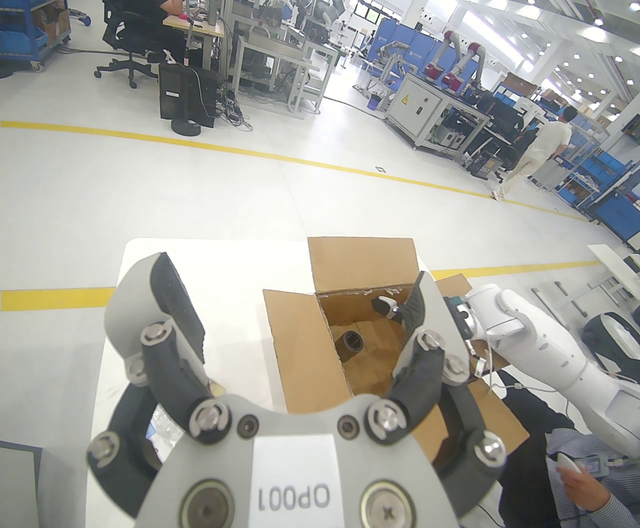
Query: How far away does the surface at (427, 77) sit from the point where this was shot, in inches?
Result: roughly 164 inches
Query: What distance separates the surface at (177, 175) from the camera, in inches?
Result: roughly 68 inches
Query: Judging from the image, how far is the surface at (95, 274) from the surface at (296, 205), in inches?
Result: roughly 55 inches
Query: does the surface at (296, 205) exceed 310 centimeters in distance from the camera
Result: nope
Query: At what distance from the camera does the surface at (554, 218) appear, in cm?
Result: roughly 475 centimeters
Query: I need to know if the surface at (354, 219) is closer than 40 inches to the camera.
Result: nope
